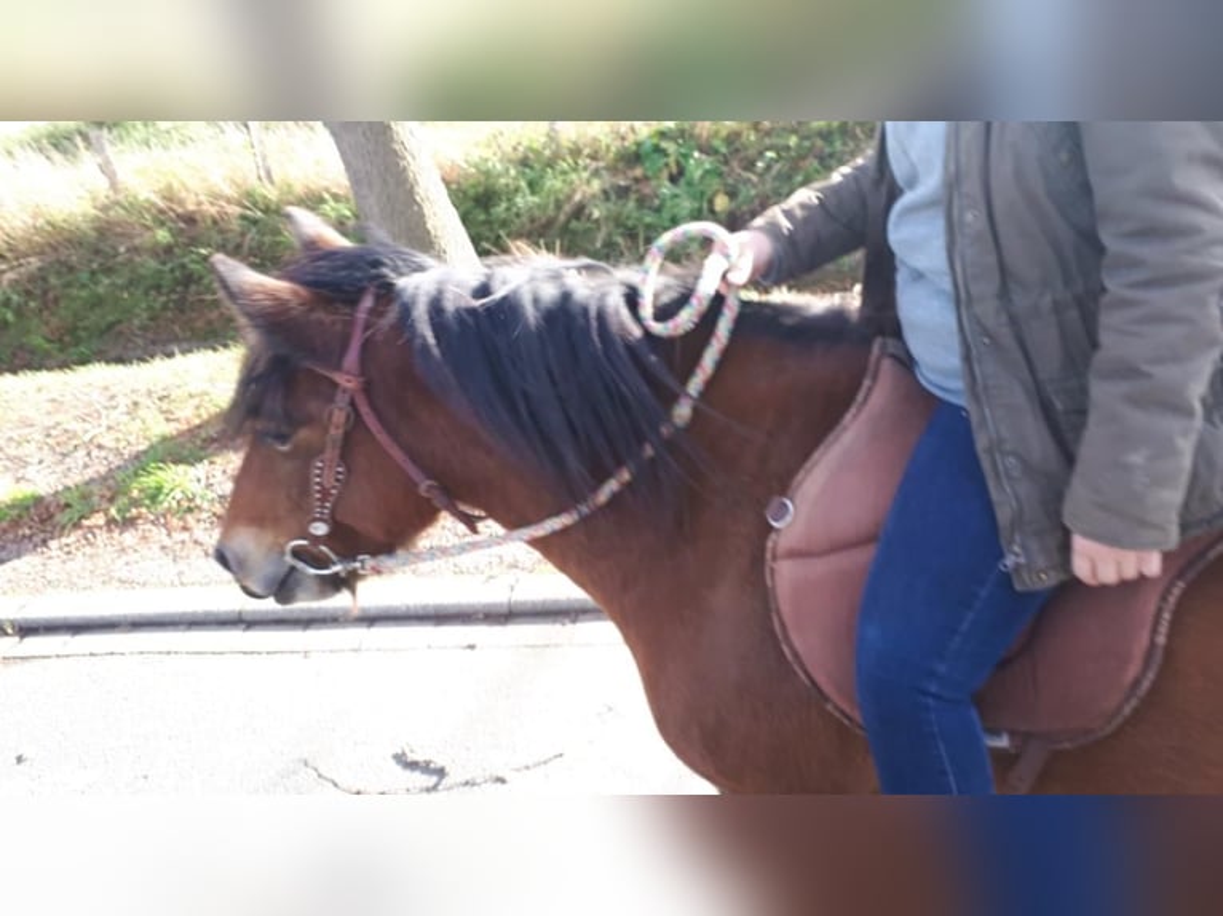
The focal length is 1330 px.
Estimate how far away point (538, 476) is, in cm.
227.8
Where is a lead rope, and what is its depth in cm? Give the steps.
Location: (647, 452)
Edge pixels: (312, 573), (733, 260)
Span in pixels = sqrt((733 - 312)^2 + (573 - 260)^2) = 525 px
Actual span ≈ 88.6 cm
Depth = focal length * actual span / span in pixels = 1330 * 88.6 / 525 = 224.5 cm
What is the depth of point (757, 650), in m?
2.193
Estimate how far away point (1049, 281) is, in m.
1.809
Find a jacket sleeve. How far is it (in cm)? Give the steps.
Location: (819, 221)
Edge pixels: (762, 278), (877, 153)
Span in pixels = sqrt((877 - 762)^2 + (278 - 153)^2) = 170 px
Actual span ≈ 29.6 cm
Depth = focal length * actual span / span in pixels = 1330 * 29.6 / 170 = 231.6 cm
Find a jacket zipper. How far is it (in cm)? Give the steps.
Location: (973, 350)
Edge pixels: (947, 126), (1014, 570)
Span in pixels = sqrt((1014 - 947)^2 + (570 - 126)^2) = 449 px
Actual span ≈ 64.0 cm
Depth = focal length * actual span / span in pixels = 1330 * 64.0 / 449 = 189.6 cm
